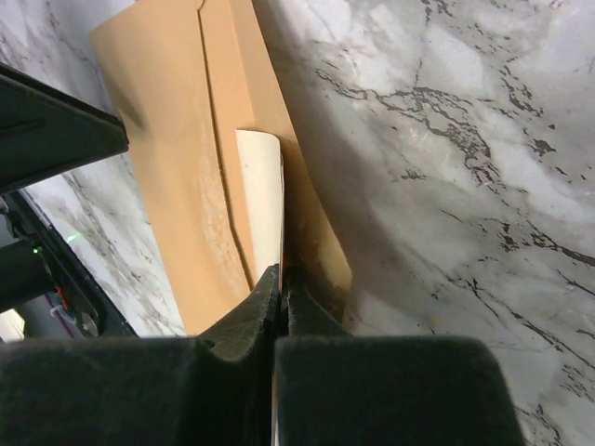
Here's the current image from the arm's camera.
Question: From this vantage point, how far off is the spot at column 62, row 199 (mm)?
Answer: about 322 mm

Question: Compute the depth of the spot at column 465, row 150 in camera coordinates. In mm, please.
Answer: about 106 mm

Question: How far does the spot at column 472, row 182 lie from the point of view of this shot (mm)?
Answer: about 108 mm

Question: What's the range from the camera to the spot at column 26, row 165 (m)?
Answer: about 0.167 m

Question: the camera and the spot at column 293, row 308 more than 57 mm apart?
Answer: yes

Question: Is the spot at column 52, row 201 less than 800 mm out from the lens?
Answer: yes

